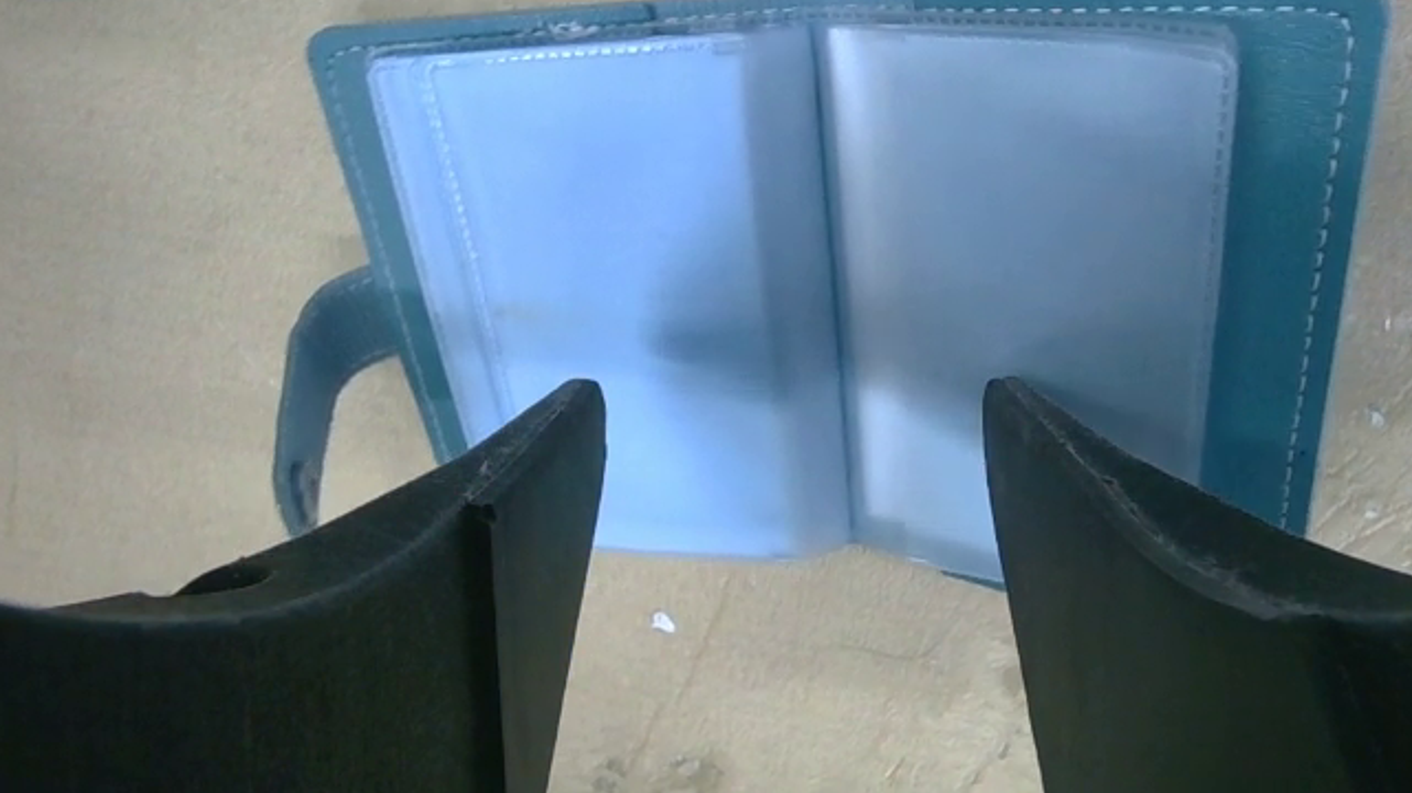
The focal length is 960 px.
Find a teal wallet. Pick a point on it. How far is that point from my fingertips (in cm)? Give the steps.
Where the fingertips would meet: at (791, 398), depth ≈ 15.0 cm
Teal wallet: at (787, 208), depth ≈ 15.4 cm
Ahead = object depth - fingertip depth = 15.4 - 15.0 = 0.4 cm
Right of the fingertips ≈ -0.1 cm
Down from the fingertips ≈ -3.0 cm
Total distance = sqrt(ahead^2 + right^2 + down^2) = sqrt(0.4^2 + (-0.1)^2 + (-3.0)^2) = 3.0 cm
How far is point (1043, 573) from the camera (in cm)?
11.4
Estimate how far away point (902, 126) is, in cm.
14.9
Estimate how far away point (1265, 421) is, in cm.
16.1
